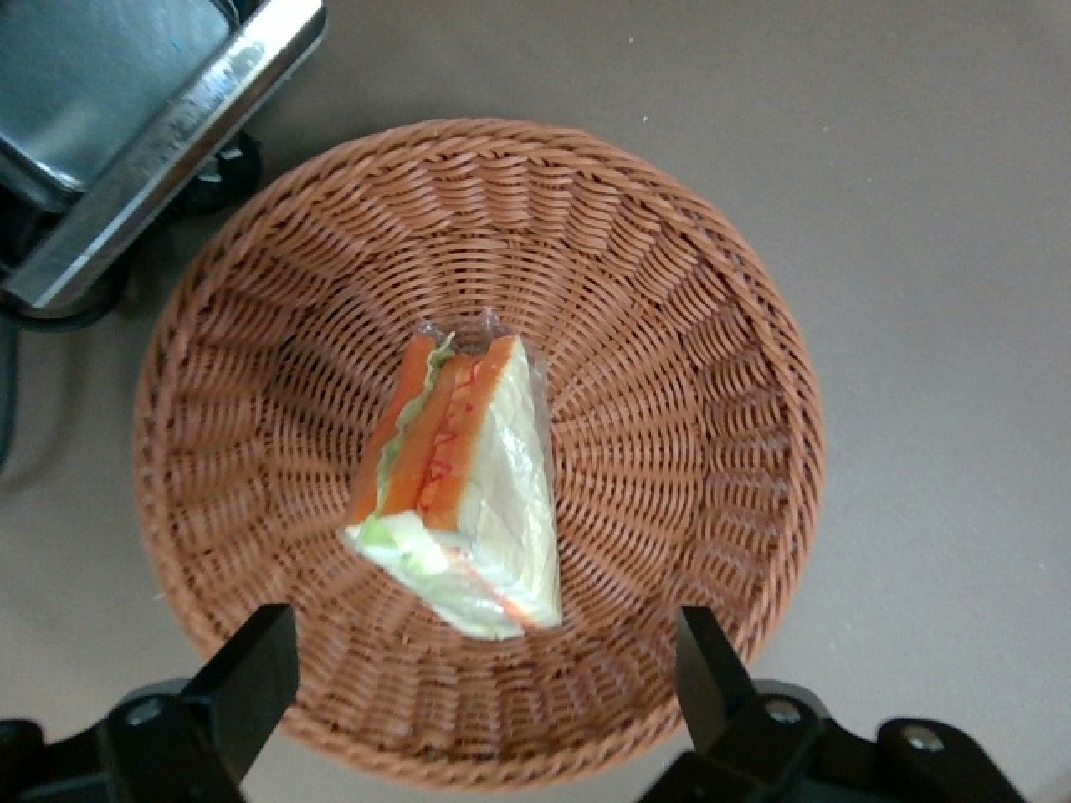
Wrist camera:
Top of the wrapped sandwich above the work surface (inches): 5.3
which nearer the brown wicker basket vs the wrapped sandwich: wrapped sandwich
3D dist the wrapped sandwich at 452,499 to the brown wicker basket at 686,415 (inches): 6.0
